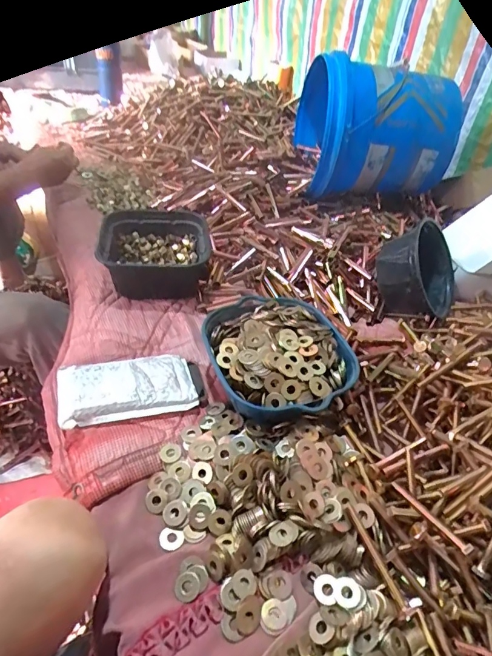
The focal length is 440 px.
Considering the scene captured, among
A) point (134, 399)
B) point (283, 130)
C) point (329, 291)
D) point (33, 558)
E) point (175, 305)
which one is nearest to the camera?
point (33, 558)

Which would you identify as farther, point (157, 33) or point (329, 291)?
point (157, 33)

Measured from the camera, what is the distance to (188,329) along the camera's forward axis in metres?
0.66

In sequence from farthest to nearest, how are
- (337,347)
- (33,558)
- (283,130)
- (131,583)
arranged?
(283,130), (337,347), (131,583), (33,558)

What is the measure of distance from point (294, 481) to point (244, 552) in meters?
0.09

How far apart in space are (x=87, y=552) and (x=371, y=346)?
0.48m

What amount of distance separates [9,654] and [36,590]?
4.9 centimetres

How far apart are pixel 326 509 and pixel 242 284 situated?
41.3 centimetres

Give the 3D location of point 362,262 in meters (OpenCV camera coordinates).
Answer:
(0.217, -0.123, 0.815)

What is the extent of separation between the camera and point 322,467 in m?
0.48

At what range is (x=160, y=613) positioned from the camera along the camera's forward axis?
0.40 m

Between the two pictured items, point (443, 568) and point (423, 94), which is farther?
point (423, 94)

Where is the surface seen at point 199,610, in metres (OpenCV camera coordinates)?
(-0.043, 0.256, 0.395)

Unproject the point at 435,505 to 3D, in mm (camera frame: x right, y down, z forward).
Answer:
(204, 192, 469)

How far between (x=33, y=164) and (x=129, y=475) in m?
0.66

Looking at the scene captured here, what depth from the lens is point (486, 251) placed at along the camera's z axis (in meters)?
0.78

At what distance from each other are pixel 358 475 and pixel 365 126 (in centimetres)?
63.3

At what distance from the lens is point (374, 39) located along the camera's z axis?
1.27 m

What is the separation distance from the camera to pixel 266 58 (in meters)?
1.88

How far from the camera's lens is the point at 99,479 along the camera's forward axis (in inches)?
18.69

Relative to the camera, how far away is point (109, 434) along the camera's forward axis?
1.676 ft

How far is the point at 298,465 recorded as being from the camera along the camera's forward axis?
48.2 cm
